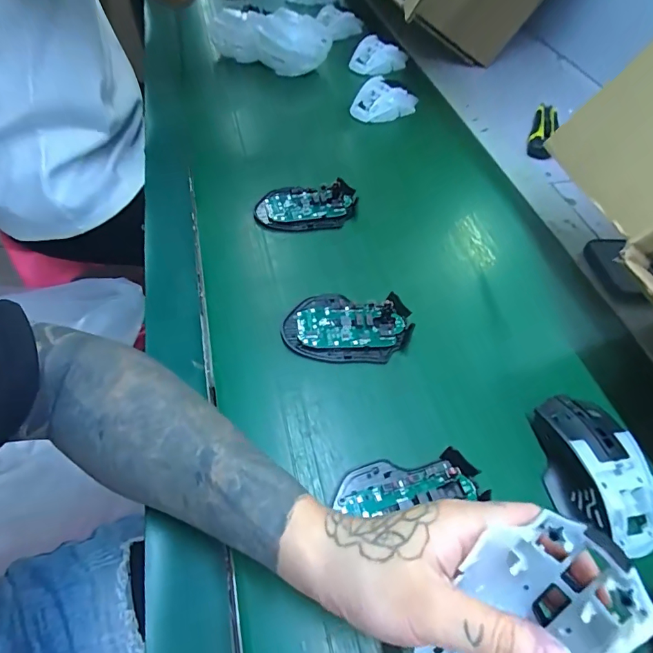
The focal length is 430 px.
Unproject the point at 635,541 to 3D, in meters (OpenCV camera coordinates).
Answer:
(0.215, 0.150, 0.298)

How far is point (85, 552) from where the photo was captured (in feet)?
1.393

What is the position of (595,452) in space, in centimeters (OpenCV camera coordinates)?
(19.6, 9.1, 31.1)

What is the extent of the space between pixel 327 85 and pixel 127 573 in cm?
70.8

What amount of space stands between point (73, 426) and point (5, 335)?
68 millimetres

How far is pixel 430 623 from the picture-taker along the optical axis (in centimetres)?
18.4

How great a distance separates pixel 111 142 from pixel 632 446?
0.775 m

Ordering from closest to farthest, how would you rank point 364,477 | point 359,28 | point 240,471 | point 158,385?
point 240,471 → point 158,385 → point 364,477 → point 359,28

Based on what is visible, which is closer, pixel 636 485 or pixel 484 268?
pixel 636 485

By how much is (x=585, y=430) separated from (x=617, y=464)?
0.029 meters

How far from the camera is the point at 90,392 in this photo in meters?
0.273

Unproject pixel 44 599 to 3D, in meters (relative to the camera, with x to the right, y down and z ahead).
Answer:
(-0.251, 0.244, 0.381)

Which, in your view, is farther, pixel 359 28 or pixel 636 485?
pixel 359 28

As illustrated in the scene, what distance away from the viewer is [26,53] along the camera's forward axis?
1.852ft

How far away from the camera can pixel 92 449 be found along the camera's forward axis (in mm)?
270

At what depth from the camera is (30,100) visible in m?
0.628

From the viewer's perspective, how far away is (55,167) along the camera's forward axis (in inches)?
27.37

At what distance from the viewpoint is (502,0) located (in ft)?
2.218

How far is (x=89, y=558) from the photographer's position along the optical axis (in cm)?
41.6

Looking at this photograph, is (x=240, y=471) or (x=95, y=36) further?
(x=95, y=36)

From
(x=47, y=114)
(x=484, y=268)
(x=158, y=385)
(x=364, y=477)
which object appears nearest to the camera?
(x=158, y=385)

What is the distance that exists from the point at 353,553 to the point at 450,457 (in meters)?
0.141

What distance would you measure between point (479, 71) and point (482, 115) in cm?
17.2
